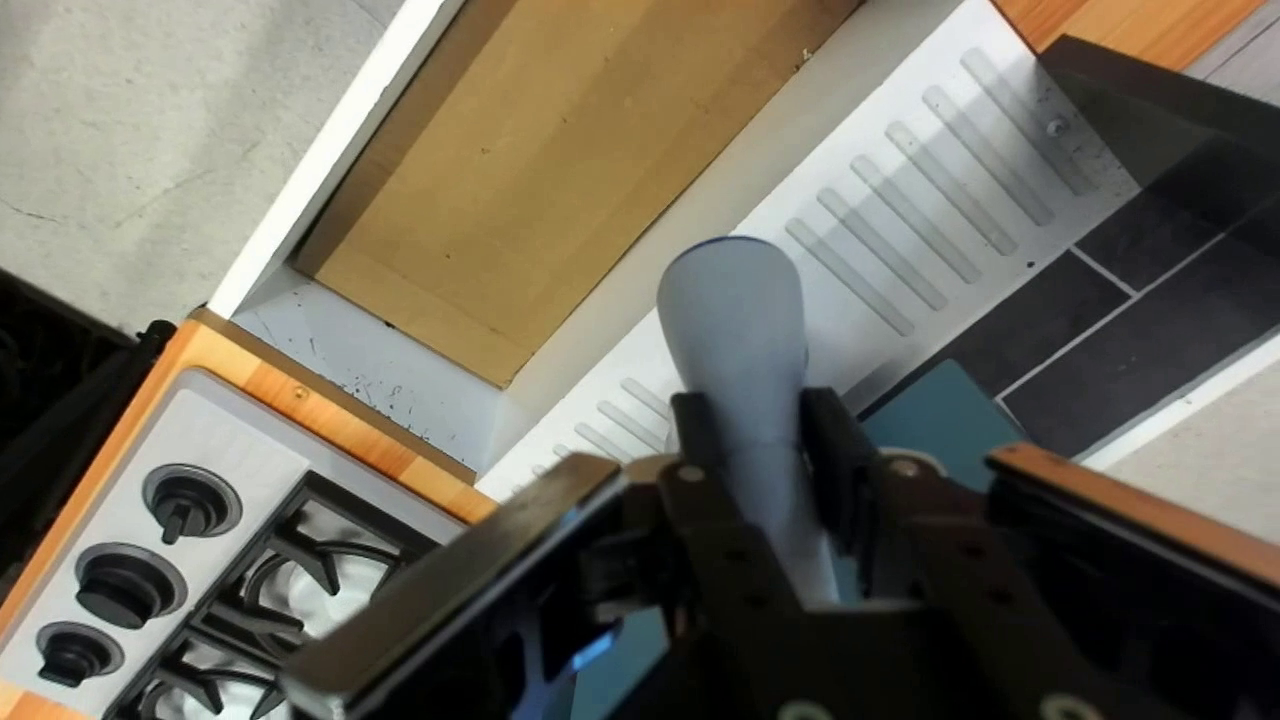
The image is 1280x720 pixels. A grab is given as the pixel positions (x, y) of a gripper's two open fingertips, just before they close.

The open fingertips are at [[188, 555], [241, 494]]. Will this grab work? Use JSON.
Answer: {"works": false, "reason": "slips"}

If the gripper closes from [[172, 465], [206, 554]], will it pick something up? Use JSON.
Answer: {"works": true}

